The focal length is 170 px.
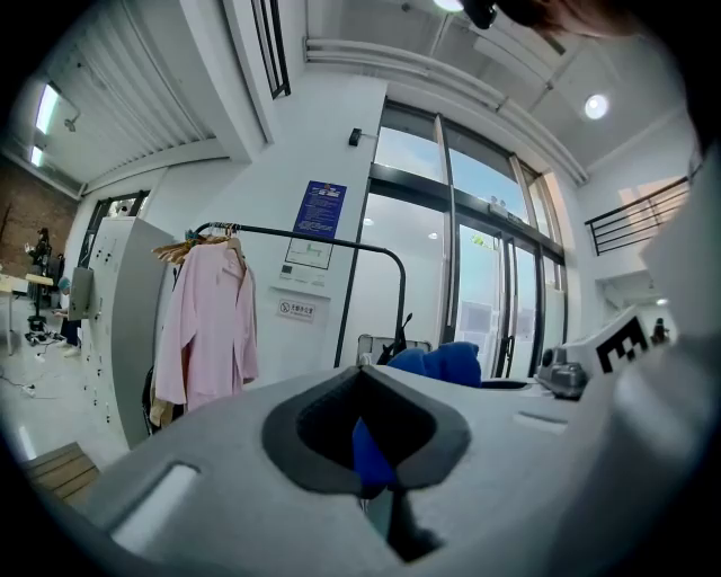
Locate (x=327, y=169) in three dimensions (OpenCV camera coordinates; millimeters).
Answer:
(-260, -938, 1199)

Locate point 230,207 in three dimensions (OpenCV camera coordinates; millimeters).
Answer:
(-1026, -622, 1090)

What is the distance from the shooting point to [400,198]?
64.35 inches

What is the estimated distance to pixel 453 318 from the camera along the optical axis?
1.445m

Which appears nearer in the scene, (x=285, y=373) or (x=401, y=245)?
(x=285, y=373)

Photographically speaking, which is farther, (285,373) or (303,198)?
(303,198)

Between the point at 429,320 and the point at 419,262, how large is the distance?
0.558m

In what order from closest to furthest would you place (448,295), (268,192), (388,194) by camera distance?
1. (268,192)
2. (448,295)
3. (388,194)

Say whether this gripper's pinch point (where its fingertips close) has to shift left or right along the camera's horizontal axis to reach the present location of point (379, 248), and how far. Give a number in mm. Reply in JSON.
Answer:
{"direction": "right", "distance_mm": 75}

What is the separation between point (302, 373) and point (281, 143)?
1936 millimetres

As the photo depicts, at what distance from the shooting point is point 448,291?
1.453 meters

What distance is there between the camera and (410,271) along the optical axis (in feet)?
5.012

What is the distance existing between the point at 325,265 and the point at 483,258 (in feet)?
5.650

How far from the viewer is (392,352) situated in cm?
66.5

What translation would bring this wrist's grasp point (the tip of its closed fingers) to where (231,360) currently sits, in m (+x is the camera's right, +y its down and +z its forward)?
(-0.608, 0.294, 0.540)

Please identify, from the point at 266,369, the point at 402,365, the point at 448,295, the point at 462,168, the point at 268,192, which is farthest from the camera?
the point at 462,168

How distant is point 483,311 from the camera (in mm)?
1560

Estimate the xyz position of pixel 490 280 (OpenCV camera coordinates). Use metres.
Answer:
(1.461, -0.068, 1.624)

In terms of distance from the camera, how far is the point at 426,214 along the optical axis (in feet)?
5.451

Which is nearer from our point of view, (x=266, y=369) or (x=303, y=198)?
(x=266, y=369)

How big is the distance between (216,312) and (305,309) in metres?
0.585

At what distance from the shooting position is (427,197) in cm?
160.9

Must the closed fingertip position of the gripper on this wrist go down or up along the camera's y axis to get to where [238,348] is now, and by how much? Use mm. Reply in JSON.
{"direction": "down", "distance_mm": 250}

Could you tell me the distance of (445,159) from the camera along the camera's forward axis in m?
1.689

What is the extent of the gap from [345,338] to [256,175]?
1.558 meters

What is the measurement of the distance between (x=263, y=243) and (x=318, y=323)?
0.675m

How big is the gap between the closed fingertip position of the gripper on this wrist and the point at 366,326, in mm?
1292
